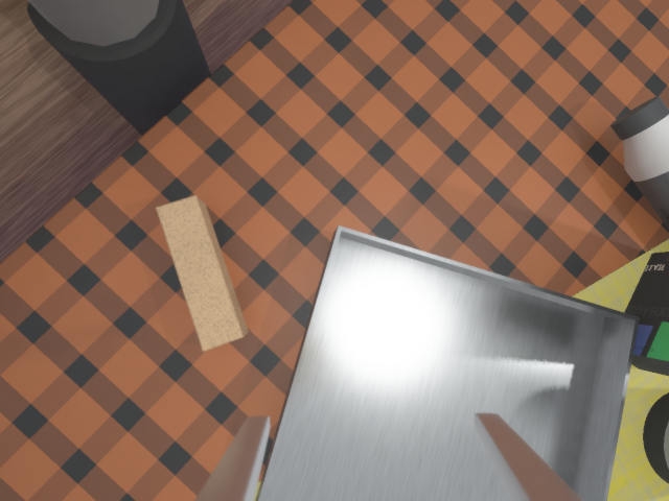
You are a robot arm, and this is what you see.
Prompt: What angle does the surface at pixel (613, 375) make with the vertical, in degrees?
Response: 0

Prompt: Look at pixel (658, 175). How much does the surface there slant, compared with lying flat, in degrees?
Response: 74

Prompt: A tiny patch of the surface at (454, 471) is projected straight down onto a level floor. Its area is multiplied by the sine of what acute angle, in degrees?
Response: 90

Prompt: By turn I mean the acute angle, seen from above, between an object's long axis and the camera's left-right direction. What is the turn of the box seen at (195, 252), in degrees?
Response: 70

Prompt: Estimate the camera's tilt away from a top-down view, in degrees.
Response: 8

